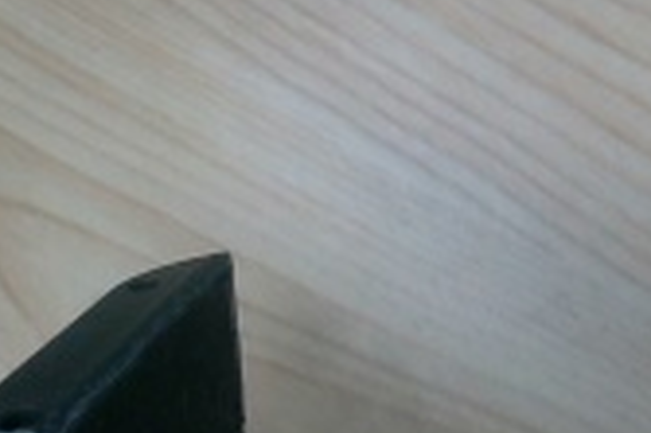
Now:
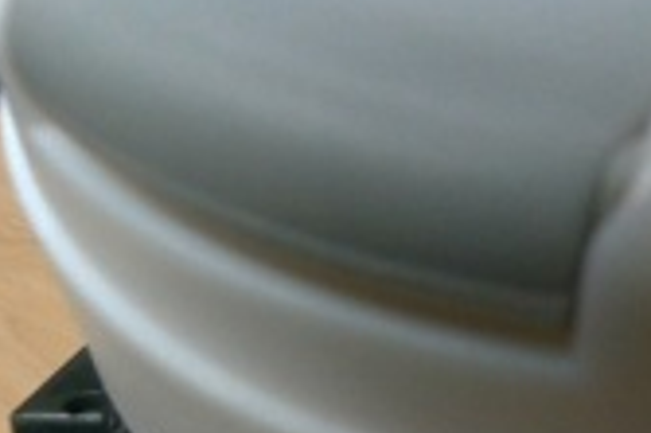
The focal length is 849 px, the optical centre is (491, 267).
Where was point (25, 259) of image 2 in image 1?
out of view
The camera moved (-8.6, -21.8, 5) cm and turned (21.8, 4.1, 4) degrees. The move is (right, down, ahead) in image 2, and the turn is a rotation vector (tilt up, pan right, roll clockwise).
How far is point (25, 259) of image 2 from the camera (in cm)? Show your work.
Match in image 1: out of view, so can't triangulate
Depth ≈ 40.5 cm
